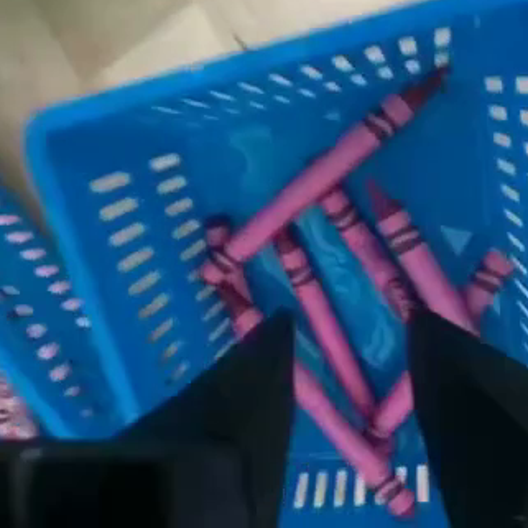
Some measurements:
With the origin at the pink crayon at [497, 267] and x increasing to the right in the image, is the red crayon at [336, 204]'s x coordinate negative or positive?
negative
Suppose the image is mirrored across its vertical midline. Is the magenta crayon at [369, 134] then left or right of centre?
left
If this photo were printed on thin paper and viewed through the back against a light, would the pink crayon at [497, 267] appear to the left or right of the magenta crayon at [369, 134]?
left
